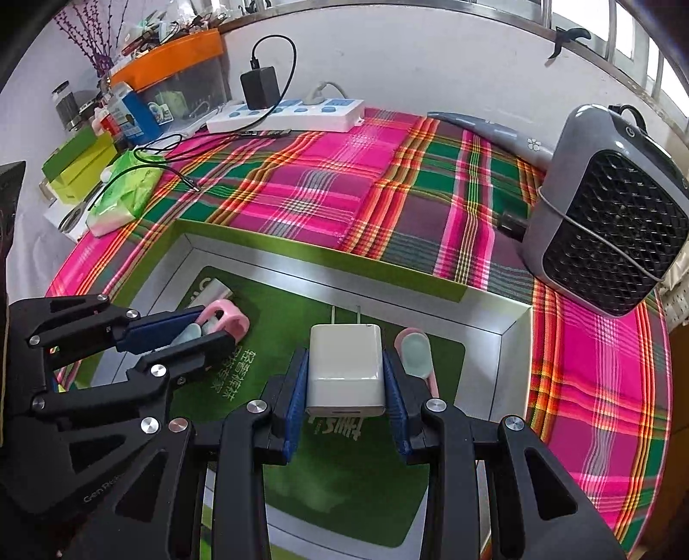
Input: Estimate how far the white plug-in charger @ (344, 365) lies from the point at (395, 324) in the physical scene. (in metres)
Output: around 0.049 metres
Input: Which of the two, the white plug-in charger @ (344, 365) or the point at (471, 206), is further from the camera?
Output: the point at (471, 206)
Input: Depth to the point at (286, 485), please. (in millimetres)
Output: around 103 millimetres
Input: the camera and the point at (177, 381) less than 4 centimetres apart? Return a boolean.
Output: false
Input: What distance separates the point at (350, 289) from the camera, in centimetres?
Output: around 15.5 centimetres
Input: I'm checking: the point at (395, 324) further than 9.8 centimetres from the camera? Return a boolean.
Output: true
